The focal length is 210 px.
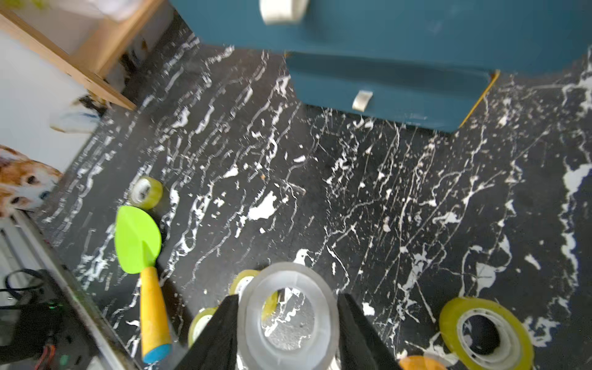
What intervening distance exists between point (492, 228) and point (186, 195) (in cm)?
35.1

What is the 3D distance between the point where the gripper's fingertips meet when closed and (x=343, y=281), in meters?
0.126

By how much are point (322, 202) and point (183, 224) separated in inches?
7.60

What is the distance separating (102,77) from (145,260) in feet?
1.092

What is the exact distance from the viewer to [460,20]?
6.8 centimetres

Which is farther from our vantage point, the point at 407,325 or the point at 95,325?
the point at 95,325

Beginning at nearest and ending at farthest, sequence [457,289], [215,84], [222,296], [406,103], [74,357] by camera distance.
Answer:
1. [457,289]
2. [406,103]
3. [222,296]
4. [74,357]
5. [215,84]

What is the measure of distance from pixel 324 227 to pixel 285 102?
18.2 centimetres

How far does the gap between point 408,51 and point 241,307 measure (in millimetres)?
118

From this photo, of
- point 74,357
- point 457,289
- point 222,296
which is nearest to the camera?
point 457,289

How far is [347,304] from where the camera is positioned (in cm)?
8.4

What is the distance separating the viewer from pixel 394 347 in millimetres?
175

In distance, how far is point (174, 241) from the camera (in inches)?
11.18

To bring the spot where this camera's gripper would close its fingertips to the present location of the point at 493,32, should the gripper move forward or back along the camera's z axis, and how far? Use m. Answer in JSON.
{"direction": "back", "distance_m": 0.028}

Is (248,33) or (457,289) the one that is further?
(457,289)

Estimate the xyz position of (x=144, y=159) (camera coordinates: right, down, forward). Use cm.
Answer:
(-25.0, -4.6, 36.3)

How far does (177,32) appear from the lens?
482mm

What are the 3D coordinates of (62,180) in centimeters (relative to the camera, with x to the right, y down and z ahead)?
(-46.3, -1.5, 42.7)

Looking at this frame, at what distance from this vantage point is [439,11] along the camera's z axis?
0.224ft

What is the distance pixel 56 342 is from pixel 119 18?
51.7 centimetres

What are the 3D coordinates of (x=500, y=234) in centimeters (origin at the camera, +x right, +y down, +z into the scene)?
(18.4, 3.8, 17.8)

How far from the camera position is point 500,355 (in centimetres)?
15.0

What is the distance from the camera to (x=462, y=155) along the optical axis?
0.208 meters

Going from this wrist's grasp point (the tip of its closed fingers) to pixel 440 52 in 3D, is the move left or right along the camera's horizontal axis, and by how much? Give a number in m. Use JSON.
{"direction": "right", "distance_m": 0.058}

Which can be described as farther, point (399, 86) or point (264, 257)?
point (264, 257)

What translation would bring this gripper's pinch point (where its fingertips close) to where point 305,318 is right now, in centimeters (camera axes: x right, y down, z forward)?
(1.8, 6.8, 10.8)

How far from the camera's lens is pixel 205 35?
13.8 cm
